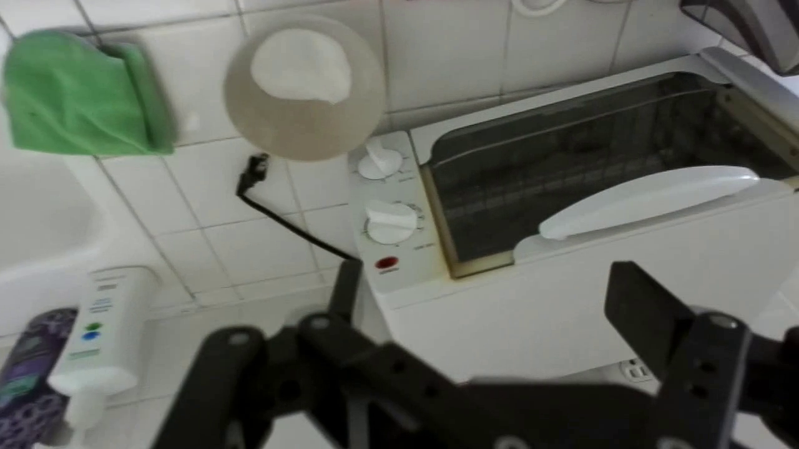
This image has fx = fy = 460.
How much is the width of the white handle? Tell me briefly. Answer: About 2.8 cm, judging by the image.
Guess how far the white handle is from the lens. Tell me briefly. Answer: The white handle sits about 30.0 cm away.
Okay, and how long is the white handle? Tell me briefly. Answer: Probably 14.6 cm.
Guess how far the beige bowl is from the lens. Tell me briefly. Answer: Somewhere near 40.3 cm.
